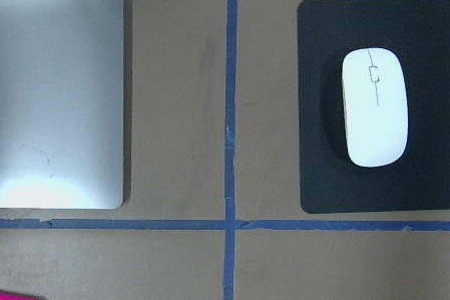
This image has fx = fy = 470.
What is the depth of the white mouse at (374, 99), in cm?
45.0
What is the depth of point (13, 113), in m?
0.45
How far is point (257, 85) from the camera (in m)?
0.46
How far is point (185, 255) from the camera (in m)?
0.47
